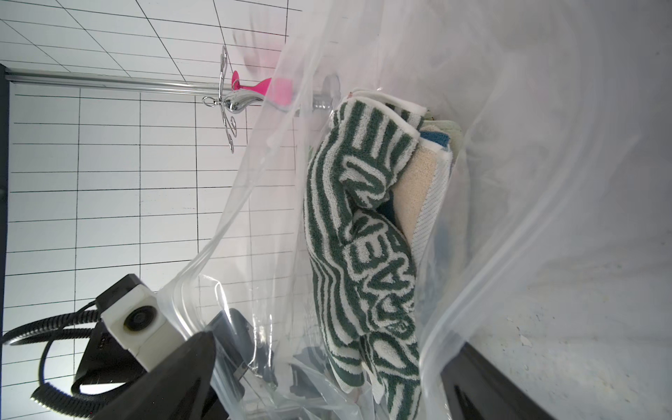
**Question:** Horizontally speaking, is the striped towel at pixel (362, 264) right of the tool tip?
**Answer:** Yes.

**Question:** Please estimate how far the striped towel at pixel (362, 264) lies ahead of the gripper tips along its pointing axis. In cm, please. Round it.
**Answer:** 11 cm.

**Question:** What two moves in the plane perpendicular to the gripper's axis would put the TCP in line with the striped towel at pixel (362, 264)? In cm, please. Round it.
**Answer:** Right by 3 cm / down by 5 cm.

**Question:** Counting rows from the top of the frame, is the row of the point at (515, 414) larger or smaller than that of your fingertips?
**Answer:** Larger.

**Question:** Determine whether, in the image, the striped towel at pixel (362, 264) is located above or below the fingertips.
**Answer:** Above.

